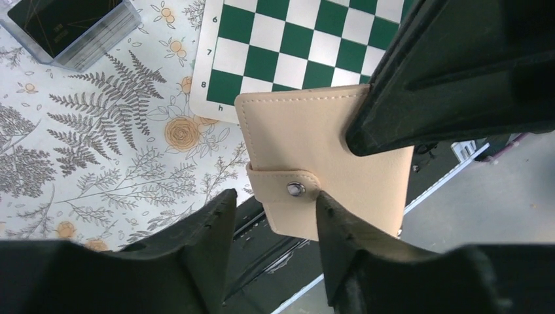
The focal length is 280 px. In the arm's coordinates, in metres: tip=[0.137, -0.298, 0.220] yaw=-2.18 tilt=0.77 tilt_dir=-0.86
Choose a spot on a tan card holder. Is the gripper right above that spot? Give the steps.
Tan card holder: at (294, 122)
Going straight down, the gripper lands at: (274, 194)
Error right in the picture ≈ 0.005 m
Error up in the picture ≈ 0.039 m
Picture right, in the arm's axes = (cos(yaw), sin(yaw)) = (cos(-2.18), sin(-2.18)) = (-0.572, -0.820)
Picture up, in the arm's axes = (-sin(yaw), cos(yaw)) = (0.820, -0.572)
Move = error right × picture right + error up × picture up = 0.005 × (-0.572, -0.820) + 0.039 × (0.820, -0.572) = (0.029, -0.026) m
Goal = tip + move = (0.137, -0.298) + (0.029, -0.026) = (0.166, -0.324) m
Distance to move = √(0.029² + (-0.026)²) = 0.039 m
Lined up (within 0.02 m)? 0.039 ≥ 0.02, so no
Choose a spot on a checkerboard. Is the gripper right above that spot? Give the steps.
Checkerboard: at (294, 44)
Going straight down, the gripper lands at: (274, 194)
Error right in the picture ≈ 0.070 m
Error up in the picture ≈ 0.133 m
Picture right, in the arm's axes = (cos(yaw), sin(yaw)) = (cos(-2.18), sin(-2.18)) = (-0.572, -0.820)
Picture up, in the arm's axes = (-sin(yaw), cos(yaw)) = (0.820, -0.572)
Move = error right × picture right + error up × picture up = 0.070 × (-0.572, -0.820) + 0.133 × (0.820, -0.572) = (0.069, -0.133) m
Goal = tip + move = (0.137, -0.298) + (0.069, -0.133) = (0.206, -0.431) m
Distance to move = √(0.069² + (-0.133)²) = 0.150 m
Lined up (within 0.02 m)? 0.150 ≥ 0.02, so no
